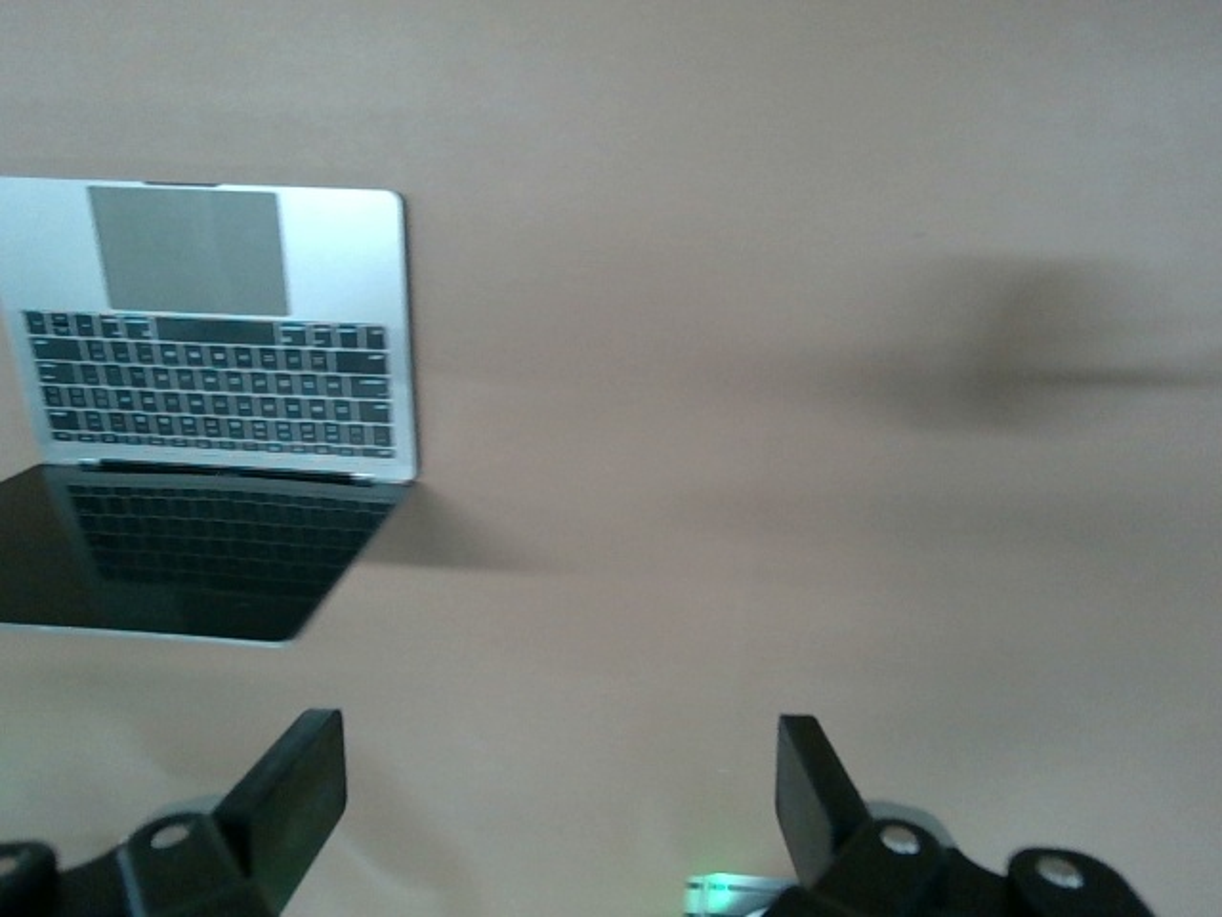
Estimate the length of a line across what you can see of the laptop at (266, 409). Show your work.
Physical size ≈ 30.2 cm
Endpoints: (29, 409), (413, 409)
Apparent size = 413 − 29 = 384 px
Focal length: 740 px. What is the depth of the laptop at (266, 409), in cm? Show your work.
Distance = focal length × physical size ÷ apparent size = 740 × 30.2 ÷ 384 = 58.2 cm
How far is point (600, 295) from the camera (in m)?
0.52
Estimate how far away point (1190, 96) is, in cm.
46.3
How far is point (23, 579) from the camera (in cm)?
43.1
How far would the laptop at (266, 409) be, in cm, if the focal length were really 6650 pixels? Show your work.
Distance = focal length × physical size ÷ apparent size = 6650 × 30.2 ÷ 384 = 523.0 cm
